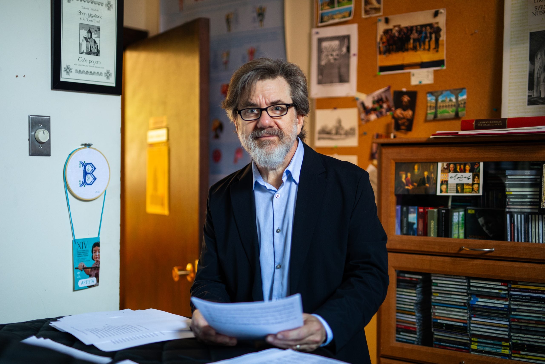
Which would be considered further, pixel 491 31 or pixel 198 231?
pixel 198 231

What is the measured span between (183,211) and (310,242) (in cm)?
150

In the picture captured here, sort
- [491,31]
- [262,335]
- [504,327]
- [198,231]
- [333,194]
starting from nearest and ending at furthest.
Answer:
[262,335] < [333,194] < [504,327] < [491,31] < [198,231]

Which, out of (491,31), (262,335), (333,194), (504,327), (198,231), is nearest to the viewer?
(262,335)

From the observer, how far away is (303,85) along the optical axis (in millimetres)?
1484

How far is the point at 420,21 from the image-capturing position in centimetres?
222

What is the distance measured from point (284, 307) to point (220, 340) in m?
0.19

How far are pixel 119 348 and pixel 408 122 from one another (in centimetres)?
188

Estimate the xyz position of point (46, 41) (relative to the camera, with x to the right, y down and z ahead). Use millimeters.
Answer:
(-777, -482, 1470)

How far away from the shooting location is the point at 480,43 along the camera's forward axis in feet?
6.85

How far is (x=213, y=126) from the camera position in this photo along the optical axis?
120 inches

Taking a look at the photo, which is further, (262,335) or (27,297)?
(27,297)

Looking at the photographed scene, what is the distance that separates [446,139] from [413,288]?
26.6 inches

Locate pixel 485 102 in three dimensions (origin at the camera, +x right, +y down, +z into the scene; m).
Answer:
(1.04, -0.39, 2.08)

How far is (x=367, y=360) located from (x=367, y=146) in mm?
1352

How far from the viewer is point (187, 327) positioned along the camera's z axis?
3.36ft

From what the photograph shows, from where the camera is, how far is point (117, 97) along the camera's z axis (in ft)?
5.42

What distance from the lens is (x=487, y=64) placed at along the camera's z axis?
207cm

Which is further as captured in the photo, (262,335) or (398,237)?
(398,237)

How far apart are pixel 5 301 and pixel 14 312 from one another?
48mm

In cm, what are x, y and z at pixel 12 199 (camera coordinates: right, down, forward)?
(-86, 6, 141)

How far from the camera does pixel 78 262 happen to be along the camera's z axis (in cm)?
154

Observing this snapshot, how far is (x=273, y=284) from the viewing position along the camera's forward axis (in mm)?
1311
